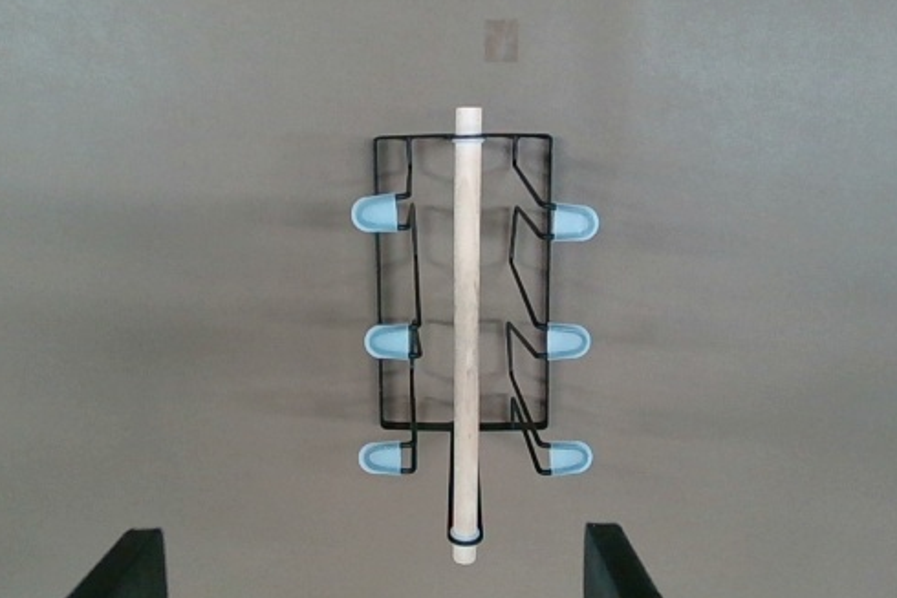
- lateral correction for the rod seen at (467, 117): right
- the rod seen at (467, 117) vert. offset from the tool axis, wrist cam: up by 12.2cm
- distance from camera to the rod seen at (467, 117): 35.8cm
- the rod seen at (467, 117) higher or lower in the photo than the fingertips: higher
